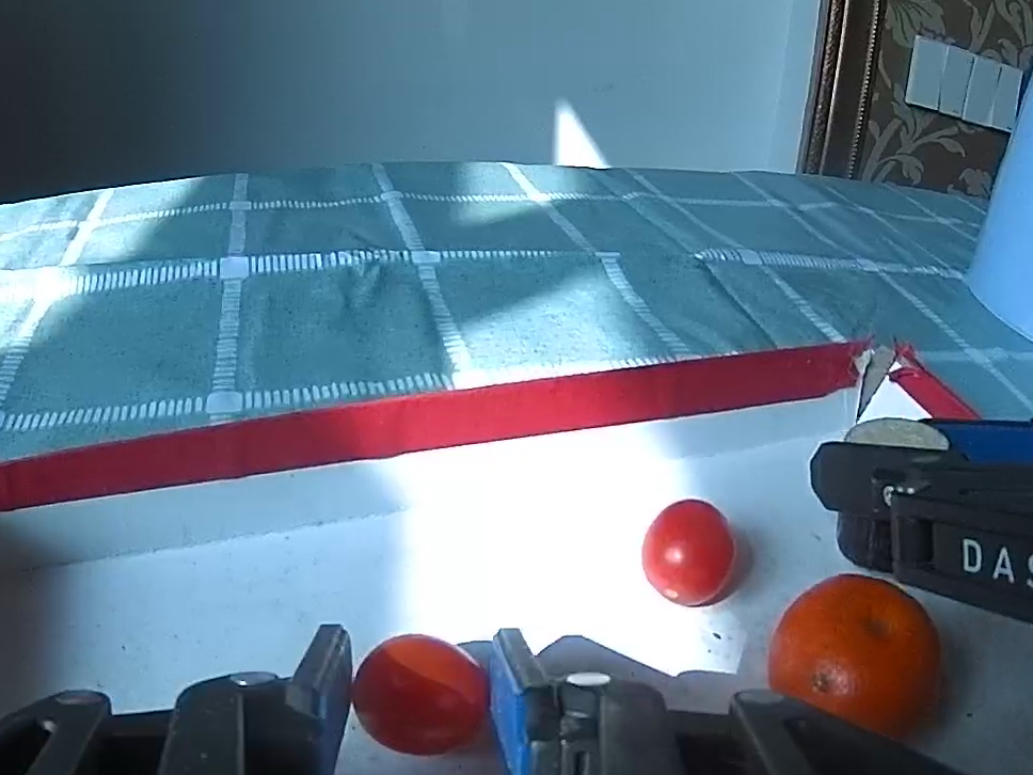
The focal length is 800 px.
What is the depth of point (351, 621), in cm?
19.3
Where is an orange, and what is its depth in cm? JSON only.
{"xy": [855, 666], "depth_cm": 15.0}
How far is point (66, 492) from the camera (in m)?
0.20
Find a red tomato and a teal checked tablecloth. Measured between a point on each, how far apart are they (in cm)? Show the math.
Red tomato: pixel (420, 709), depth ≈ 14.1 cm
Teal checked tablecloth: pixel (340, 298), depth ≈ 33.9 cm
Gap in the image plane ≈ 11.9 cm
Depth gap = 33.9 − 14.1 = 19.8 cm
Straight-line distance = √(gap in the image plane² + depth gap²) = √(11.9² + 19.8²) = 23.1 cm
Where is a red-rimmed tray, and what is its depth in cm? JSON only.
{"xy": [340, 426], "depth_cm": 21.2}
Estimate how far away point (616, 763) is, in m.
0.08
